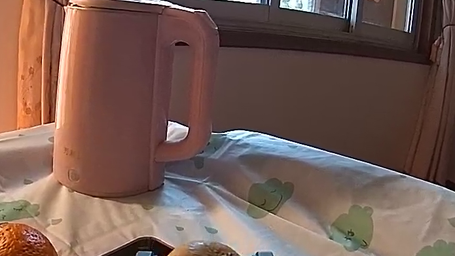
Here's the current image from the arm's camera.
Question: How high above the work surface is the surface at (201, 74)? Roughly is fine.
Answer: Around 134 mm

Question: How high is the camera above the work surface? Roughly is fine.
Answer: Around 208 mm

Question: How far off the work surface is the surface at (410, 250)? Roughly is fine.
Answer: Around 16 mm

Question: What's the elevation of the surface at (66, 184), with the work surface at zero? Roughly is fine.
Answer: Around 0 mm

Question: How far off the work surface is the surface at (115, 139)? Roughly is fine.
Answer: Around 59 mm

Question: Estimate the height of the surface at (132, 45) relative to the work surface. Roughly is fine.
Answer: Around 159 mm

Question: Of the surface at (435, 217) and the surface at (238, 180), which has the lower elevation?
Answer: The surface at (238, 180)

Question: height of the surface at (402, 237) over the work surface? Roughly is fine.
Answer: Around 22 mm

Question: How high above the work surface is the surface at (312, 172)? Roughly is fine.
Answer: Around 43 mm

